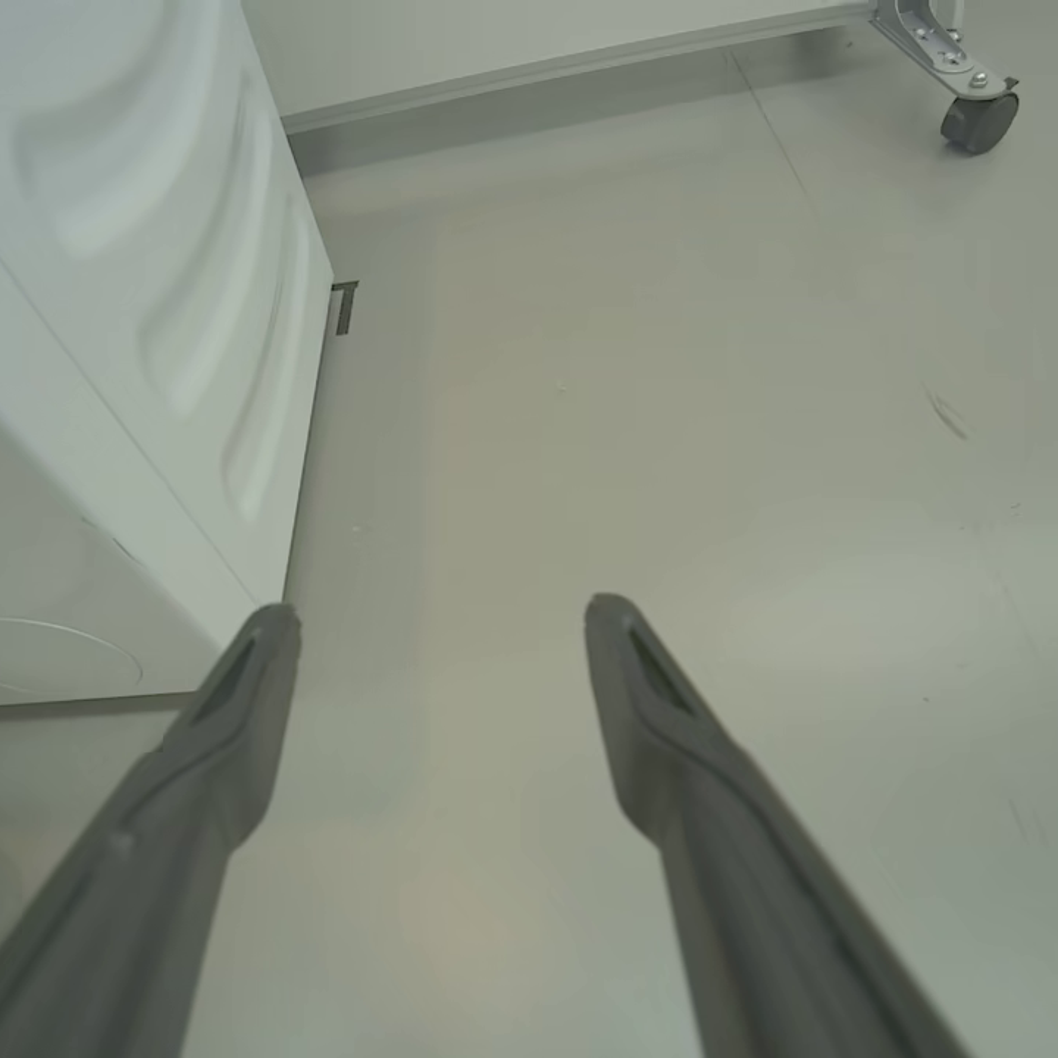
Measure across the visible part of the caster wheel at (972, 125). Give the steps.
Real size ≈ 6.4 cm
Opposite edges: (940, 129), (1012, 121)
Size in the image = √((1012 - 940)² + (129 - 121)²) = 72 px
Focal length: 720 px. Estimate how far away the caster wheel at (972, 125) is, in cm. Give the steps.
Distance = focal length × real size / size in the image = 720 × 6.4 / 72 = 64.0 cm
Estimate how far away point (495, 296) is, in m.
0.678
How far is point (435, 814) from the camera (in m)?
0.407
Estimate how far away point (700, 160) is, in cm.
74.0
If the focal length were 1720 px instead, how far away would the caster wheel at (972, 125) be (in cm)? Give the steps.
Distance = focal length × real size / size in the image = 1720 × 6.4 / 72 = 152.9 cm
